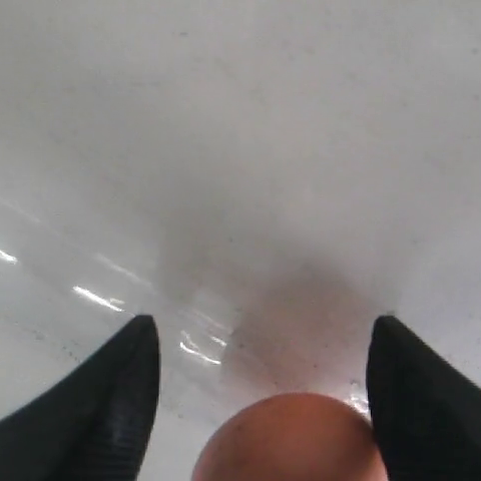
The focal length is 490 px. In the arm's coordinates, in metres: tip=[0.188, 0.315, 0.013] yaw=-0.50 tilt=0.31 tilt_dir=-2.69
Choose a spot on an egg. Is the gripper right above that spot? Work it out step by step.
Egg: pixel (291, 441)
Where the gripper would land: (273, 321)
Error right in the picture ≈ 0.009 m
Error up in the picture ≈ -0.006 m
Picture right, in the arm's axes = (cos(yaw), sin(yaw)) = (cos(-0.50), sin(-0.50)) = (0.878, -0.479)
Picture up, in the arm's axes = (-sin(yaw), cos(yaw)) = (0.479, 0.878)
Move = error right × picture right + error up × picture up = 0.009 × (0.878, -0.479) + (-0.006) × (0.479, 0.878) = (0.005, -0.010) m
Goal = tip + move = (0.188, 0.315) + (0.005, -0.010) = (0.193, 0.305) m
Distance to move = √(0.005² + (-0.010)²) = 0.011 m
Lined up (within 0.02 m)? 0.011 < 0.02, so yes
